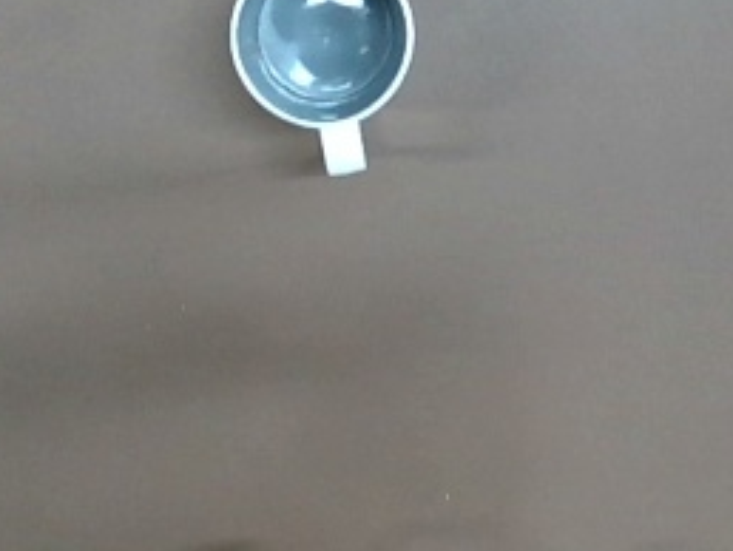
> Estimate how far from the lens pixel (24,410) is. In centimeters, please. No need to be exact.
That's 63 centimeters.
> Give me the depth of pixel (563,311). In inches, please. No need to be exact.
Approximately 24 inches.
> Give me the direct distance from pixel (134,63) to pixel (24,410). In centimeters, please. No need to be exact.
They're about 21 centimeters apart.
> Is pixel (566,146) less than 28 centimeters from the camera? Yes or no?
no
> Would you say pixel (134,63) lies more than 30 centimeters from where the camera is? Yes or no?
yes
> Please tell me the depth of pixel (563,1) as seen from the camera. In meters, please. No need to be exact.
It's 0.58 meters away.
